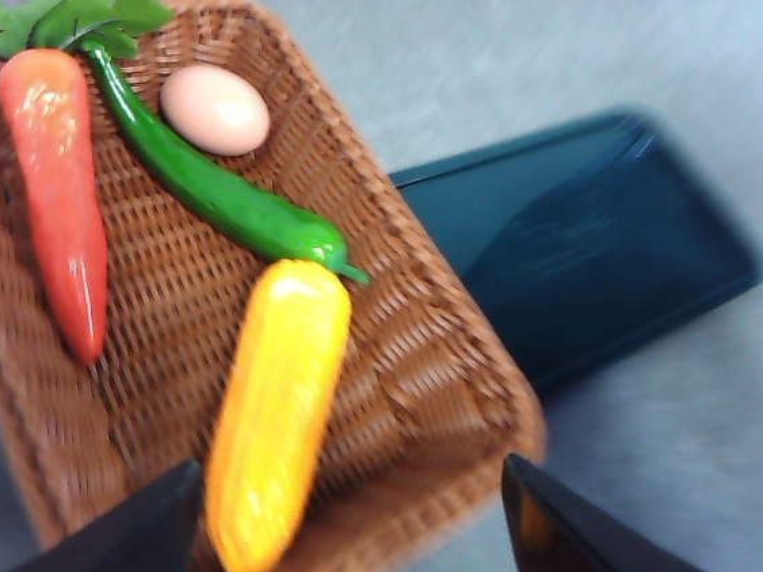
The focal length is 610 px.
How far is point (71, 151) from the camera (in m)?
0.28
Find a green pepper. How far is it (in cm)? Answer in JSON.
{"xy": [256, 217], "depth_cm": 31.3}
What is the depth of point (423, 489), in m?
0.26
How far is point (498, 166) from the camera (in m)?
0.42
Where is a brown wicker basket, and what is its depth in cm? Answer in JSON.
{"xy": [434, 403], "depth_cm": 30.2}
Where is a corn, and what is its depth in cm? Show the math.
Pixel: (278, 400)
Endpoints: (221, 411), (322, 436)
Size in pixels = √((322 − 221)² + (436 − 411)²) = 104 px
Physical size ≈ 4.5 cm
Depth = focal length × physical size ÷ size in pixels = 610 × 4.5 ÷ 104 = 26.4 cm
